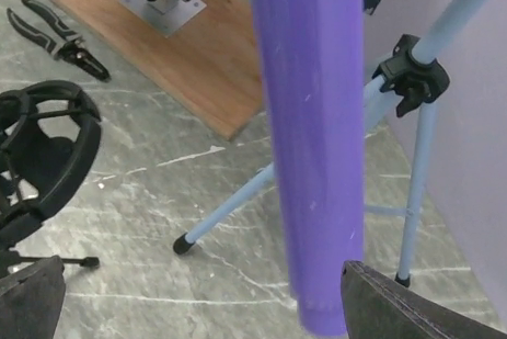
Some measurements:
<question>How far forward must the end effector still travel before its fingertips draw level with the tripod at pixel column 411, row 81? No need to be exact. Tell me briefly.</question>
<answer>It's 25 cm.</answer>
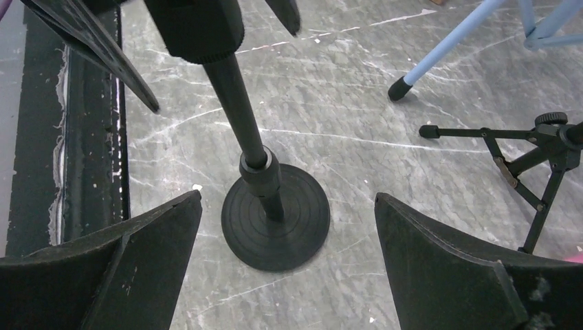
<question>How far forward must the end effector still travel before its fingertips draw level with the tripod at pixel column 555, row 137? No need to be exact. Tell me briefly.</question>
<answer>It's 9 cm.</answer>
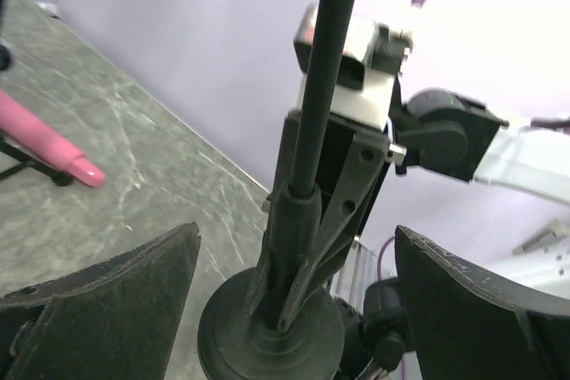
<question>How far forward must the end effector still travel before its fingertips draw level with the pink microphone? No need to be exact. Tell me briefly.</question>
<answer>It's 22 cm.</answer>
